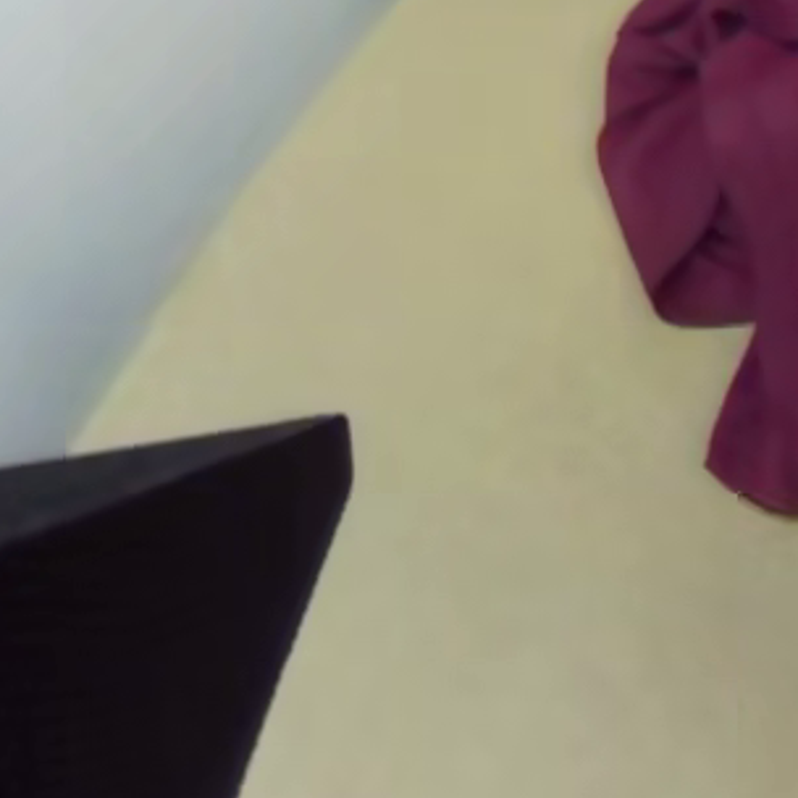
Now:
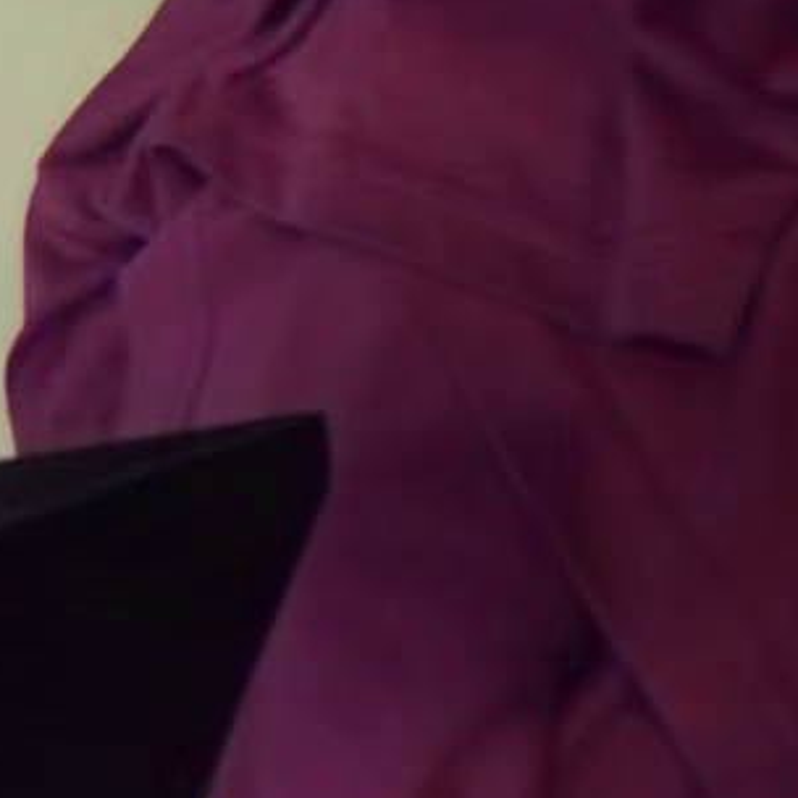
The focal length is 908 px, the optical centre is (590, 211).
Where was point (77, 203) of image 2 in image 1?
[656, 47]
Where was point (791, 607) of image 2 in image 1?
out of view
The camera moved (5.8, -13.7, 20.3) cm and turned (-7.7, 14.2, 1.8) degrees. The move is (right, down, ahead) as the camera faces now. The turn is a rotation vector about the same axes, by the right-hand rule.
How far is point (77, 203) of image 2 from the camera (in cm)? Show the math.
In image 1: (656, 47)
Lens distortion: too large to triangulate
Depth by eye ≈ 21.5 cm
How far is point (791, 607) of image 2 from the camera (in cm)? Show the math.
In image 1: out of view, so can't triangulate
Depth by eye ≈ 15.4 cm
